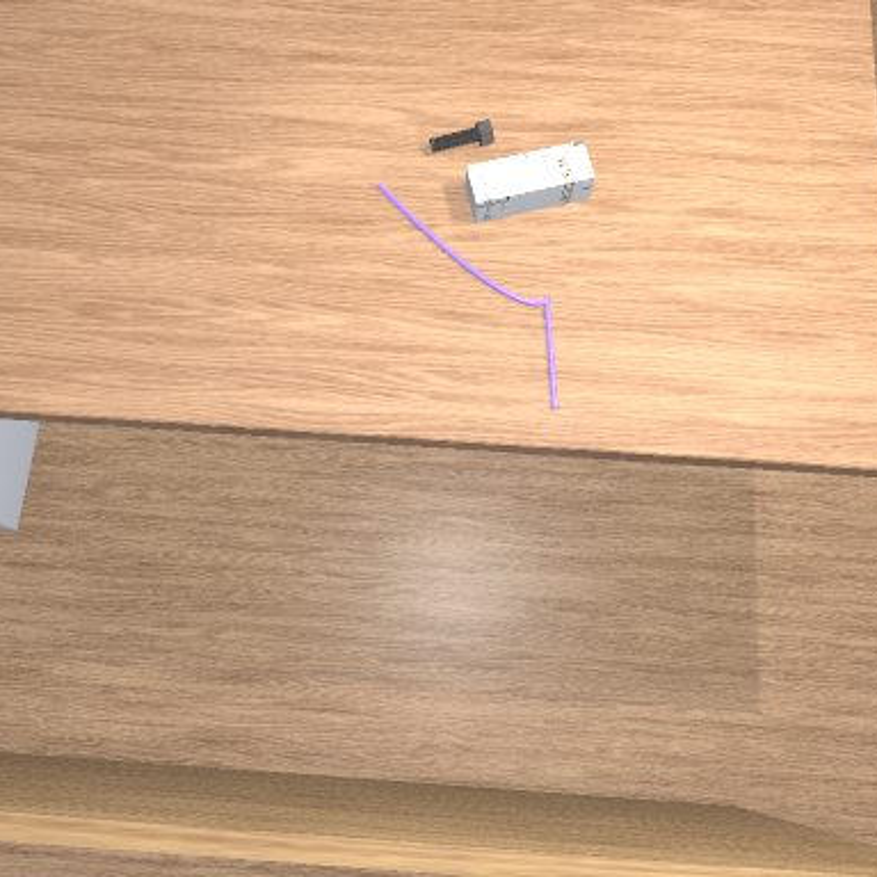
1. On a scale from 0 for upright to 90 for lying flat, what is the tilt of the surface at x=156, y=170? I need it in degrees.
90
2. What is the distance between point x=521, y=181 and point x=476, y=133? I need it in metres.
0.090
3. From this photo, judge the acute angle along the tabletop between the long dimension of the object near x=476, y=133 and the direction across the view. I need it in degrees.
15
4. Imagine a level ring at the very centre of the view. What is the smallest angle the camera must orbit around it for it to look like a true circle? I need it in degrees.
17
